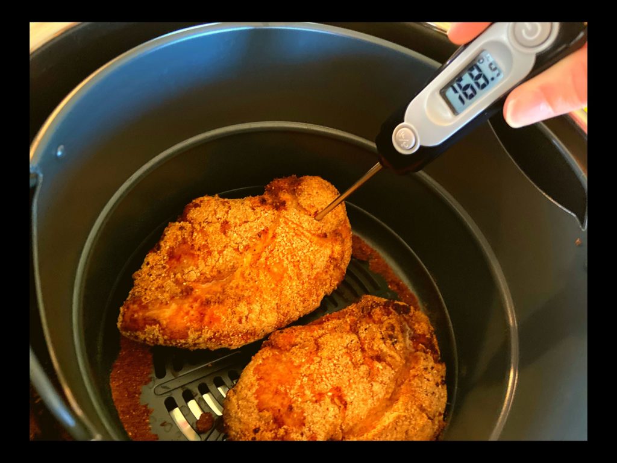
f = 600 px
How far should the jaws open to grab the breaded chicken breast at pixel column 240, row 266? Reply in plain English. A gripper closing on the breaded chicken breast at pixel column 240, row 266 needs an opening of about 7.6cm.
How much distance separates the camera from the digital meat thermometer? Reply in plain English. The digital meat thermometer sits 24.1cm from the camera.
